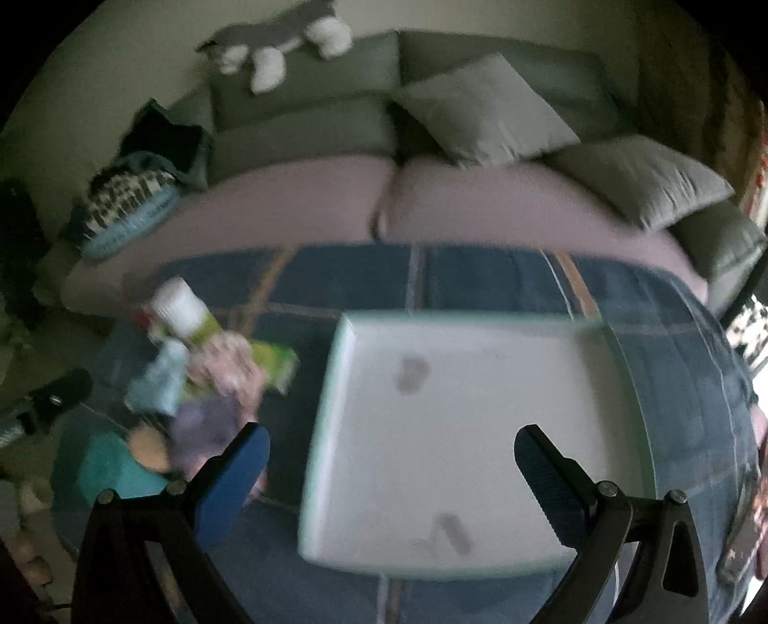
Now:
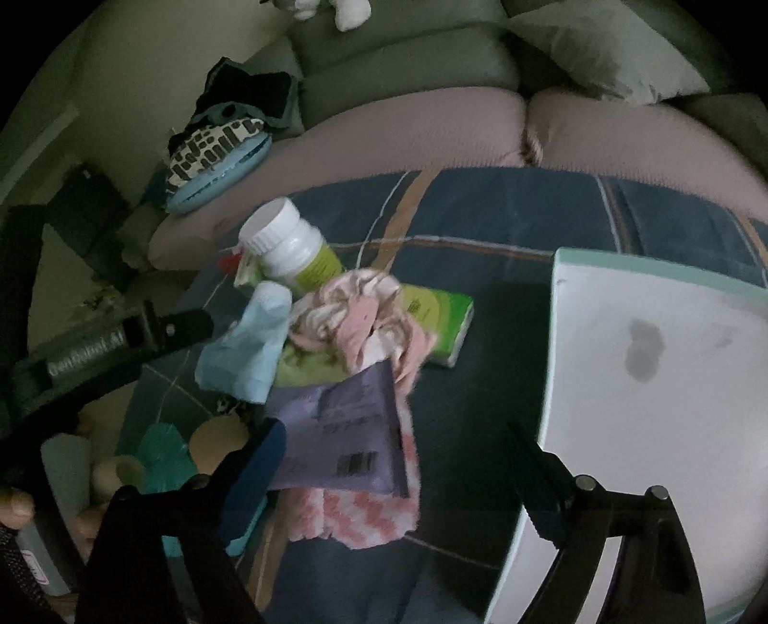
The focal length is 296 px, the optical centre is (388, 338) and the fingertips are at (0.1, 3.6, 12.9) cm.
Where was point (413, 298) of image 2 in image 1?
[256, 350]
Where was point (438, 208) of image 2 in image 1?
[286, 282]
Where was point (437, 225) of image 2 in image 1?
[283, 294]
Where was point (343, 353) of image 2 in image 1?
[215, 384]
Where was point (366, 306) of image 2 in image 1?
[228, 355]
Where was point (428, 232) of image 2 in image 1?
[277, 300]
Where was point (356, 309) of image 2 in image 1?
[222, 357]
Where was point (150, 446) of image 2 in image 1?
[101, 455]
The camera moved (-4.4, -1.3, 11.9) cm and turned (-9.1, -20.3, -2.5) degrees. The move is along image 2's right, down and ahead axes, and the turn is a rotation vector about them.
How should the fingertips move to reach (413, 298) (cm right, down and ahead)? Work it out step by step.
In image 1: (256, 350)
Lens distortion: too large to triangulate
Depth ≈ 19.2 cm
Right of the camera = (x - centre x) · depth / focal length = (413 - 388) · 19.2 / 296 = 1.6 cm
Down from the camera = (y - centre y) · depth / focal length = (298 - 338) · 19.2 / 296 = -2.6 cm
Offset = (right, down, depth) - fingertips = (1.6, -2.6, 19.2) - (0.1, 3.6, 12.9) = (1.5, -6.2, 6.3) cm
Would closing now pinch that exact spot? no
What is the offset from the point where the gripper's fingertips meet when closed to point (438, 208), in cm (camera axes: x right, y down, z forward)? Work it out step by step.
In image 1: (286, 282)
Lens distortion: too large to triangulate
Depth ≈ 26.1 cm
Right of the camera ≈ 4.7 cm
Down from the camera ≈ -12.4 cm
Offset = (right, down, depth) - fingertips = (4.7, -12.4, 26.1) - (0.1, 3.6, 12.9) = (4.6, -16.0, 13.2) cm
Would closing now pinch that exact spot? no
